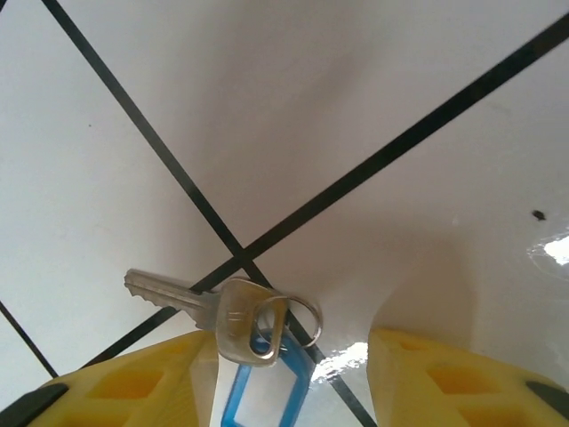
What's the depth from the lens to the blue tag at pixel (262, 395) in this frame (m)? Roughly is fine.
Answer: 0.10
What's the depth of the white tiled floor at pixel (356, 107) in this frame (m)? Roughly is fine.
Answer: 0.08
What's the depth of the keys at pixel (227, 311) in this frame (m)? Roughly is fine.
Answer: 0.10
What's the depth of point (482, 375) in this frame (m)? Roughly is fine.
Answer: 0.07
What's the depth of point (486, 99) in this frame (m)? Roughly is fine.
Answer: 0.07
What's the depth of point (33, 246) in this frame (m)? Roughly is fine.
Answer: 0.12
